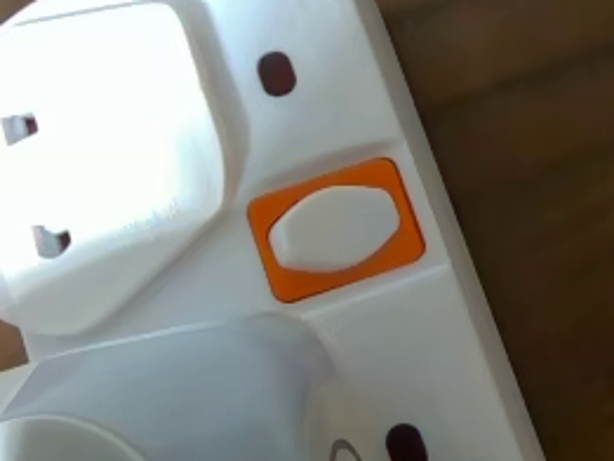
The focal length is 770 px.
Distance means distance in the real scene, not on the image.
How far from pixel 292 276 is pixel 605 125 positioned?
0.054 metres

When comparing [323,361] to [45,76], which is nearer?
[323,361]

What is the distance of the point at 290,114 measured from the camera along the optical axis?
0.111m

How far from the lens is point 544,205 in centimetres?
11.8

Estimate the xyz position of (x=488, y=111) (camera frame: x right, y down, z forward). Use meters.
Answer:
(0.030, -0.020, 0.123)

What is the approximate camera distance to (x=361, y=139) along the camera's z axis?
0.110m

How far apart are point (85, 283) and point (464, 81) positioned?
0.066m

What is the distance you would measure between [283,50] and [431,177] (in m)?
0.028

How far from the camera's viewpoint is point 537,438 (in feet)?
0.367

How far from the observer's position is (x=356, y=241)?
0.350ft

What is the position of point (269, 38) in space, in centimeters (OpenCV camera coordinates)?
(-0.5, -2.7, 11.3)

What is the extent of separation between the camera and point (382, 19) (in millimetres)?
132

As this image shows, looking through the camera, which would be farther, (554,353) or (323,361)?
(554,353)

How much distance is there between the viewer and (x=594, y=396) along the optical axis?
0.112m

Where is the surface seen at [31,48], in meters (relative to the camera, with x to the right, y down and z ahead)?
(-0.040, -0.027, 0.124)

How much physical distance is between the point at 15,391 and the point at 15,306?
0.036 meters

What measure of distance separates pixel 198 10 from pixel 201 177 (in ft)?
0.081

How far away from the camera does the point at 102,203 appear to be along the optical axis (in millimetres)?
116

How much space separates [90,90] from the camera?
11.8cm

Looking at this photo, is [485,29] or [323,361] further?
[485,29]
